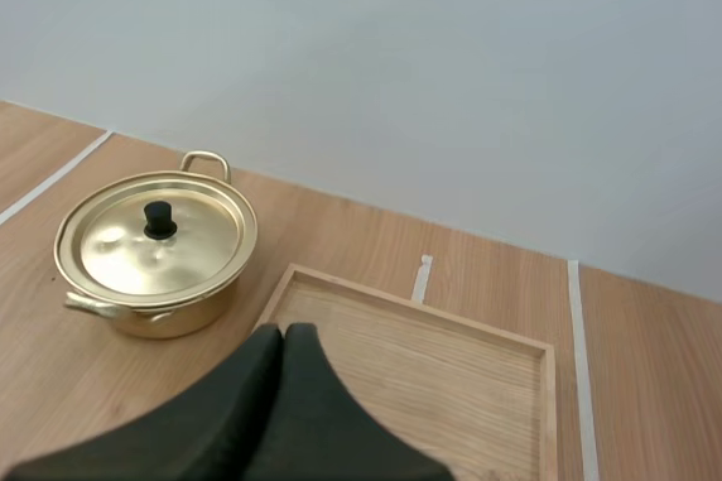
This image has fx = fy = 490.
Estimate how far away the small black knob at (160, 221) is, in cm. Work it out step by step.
Physical size ≈ 3.3 cm
Opposite edges: (160, 201), (160, 239)
Apparent size = 239 - 201 = 38 px
Distance from the camera = focal length * physical size / apparent size = 490 * 3.3 / 38 = 42.6 cm
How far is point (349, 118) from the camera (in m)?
0.537
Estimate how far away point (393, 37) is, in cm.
46.6
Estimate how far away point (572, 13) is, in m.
0.406
